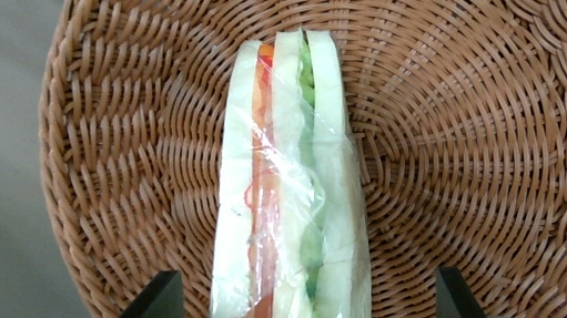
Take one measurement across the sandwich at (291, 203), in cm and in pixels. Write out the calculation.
True size ~ 5.5 cm
Opposite edges: (219, 201), (364, 207)
Apparent size = sqrt((364 - 219)**2 + (207 - 201)**2) = 145 px
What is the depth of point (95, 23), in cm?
20.1
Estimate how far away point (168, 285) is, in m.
0.135
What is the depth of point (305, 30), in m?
0.202
